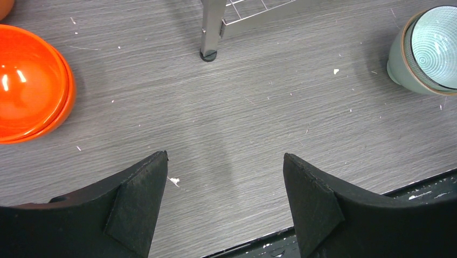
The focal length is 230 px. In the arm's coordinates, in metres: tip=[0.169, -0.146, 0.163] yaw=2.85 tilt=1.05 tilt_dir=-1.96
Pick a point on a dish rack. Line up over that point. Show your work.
Dish rack: pixel (232, 13)
Going straight down, the gripper lands at: (206, 164)
Error right in the image ≈ 0.034 m
Error up in the image ≈ 0.214 m
Image right, in the arm's axes = (cos(yaw), sin(yaw)) = (cos(2.85), sin(2.85)) = (-0.958, 0.287)
Image up, in the arm's axes = (-sin(yaw), cos(yaw)) = (-0.287, -0.958)
Move = error right * image right + error up * image up = 0.034 * (-0.958, 0.287) + 0.214 * (-0.287, -0.958) = (-0.094, -0.195) m
Target = tip + move = (0.169, -0.146) + (-0.094, -0.195) = (0.075, -0.341) m
Length of the move = sqrt((-0.094)^2 + (-0.195)^2) = 0.216 m
Lined up to begin with (within 0.02 m)? 0.216 >= 0.02, so no
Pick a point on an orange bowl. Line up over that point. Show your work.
Orange bowl: pixel (34, 72)
Going straight down, the gripper lands at: (206, 164)
Error right in the image ≈ -0.186 m
Error up in the image ≈ 0.095 m
Image right, in the arm's axes = (cos(yaw), sin(yaw)) = (cos(2.85), sin(2.85)) = (-0.958, 0.287)
Image up, in the arm's axes = (-sin(yaw), cos(yaw)) = (-0.287, -0.958)
Move = error right * image right + error up * image up = -0.186 * (-0.958, 0.287) + 0.095 * (-0.287, -0.958) = (0.151, -0.144) m
Target = tip + move = (0.169, -0.146) + (0.151, -0.144) = (0.320, -0.290) m
Length of the move = sqrt(0.151^2 + (-0.144)^2) = 0.209 m
Lined up to begin with (within 0.02 m)? 0.209 >= 0.02, so no
